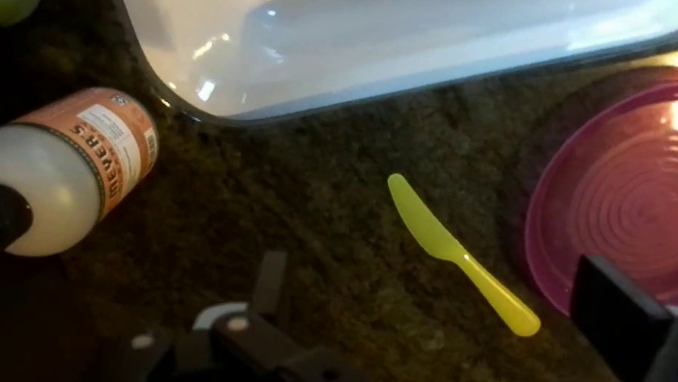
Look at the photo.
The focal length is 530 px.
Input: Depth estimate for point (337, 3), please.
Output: The range from the camera to point (337, 3) is 14.0 in.
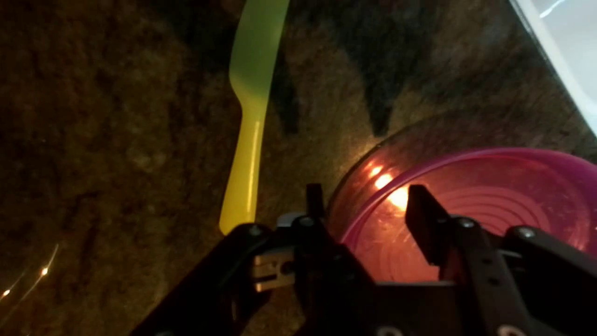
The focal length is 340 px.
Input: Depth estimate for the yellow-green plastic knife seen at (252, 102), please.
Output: The range from the camera to the yellow-green plastic knife seen at (252, 102) is 7.4 in.
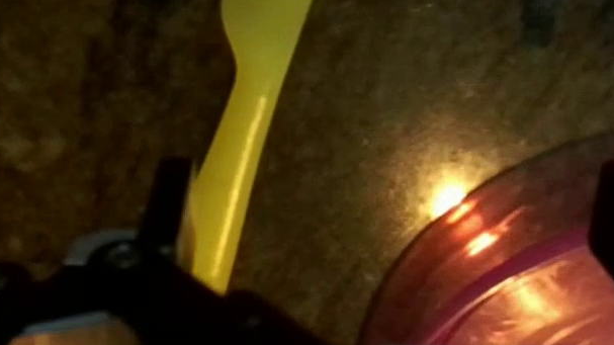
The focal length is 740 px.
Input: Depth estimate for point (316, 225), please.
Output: The range from the camera to point (316, 225) is 8.8 in.
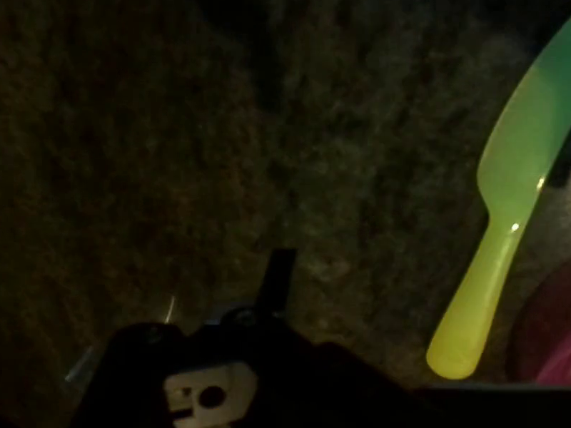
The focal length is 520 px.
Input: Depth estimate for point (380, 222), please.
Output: The range from the camera to point (380, 222) is 8.1 in.
